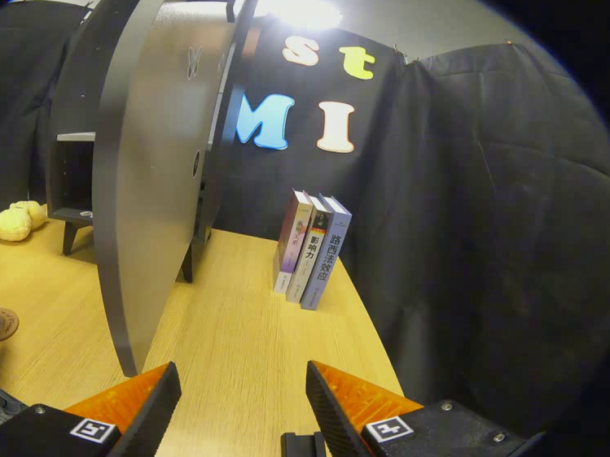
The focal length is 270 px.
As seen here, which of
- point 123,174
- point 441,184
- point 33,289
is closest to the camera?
point 123,174

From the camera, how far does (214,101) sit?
13.69 inches

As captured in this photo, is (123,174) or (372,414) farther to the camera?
(123,174)

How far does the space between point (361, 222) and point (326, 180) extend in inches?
9.80

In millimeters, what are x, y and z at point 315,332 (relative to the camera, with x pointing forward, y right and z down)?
(471, 29, 226)

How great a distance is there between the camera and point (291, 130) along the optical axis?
98.3 centimetres

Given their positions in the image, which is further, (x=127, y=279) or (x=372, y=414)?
(x=127, y=279)

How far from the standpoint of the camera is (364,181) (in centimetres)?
112.8

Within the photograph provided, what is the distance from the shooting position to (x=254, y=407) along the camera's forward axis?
0.872 feet

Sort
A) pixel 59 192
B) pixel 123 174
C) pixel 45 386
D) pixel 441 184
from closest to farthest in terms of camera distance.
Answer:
pixel 123 174 < pixel 45 386 < pixel 59 192 < pixel 441 184

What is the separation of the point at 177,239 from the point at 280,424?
12.42 inches

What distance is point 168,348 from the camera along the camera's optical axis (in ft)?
1.030

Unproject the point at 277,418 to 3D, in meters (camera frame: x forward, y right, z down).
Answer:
(0.259, -0.018, 0.284)

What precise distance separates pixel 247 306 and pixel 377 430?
45.6 cm

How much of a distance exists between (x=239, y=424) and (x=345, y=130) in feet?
3.820

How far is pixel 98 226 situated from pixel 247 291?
0.456 meters

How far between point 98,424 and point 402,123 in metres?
1.315

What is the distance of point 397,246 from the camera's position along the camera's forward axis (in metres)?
0.996

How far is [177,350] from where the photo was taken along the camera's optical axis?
31.6 cm

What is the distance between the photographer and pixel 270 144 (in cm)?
95.8

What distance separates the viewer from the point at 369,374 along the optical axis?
1.288 feet

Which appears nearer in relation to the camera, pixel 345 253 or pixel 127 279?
pixel 127 279

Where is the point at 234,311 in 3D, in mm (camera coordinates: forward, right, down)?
(455, -130, 180)
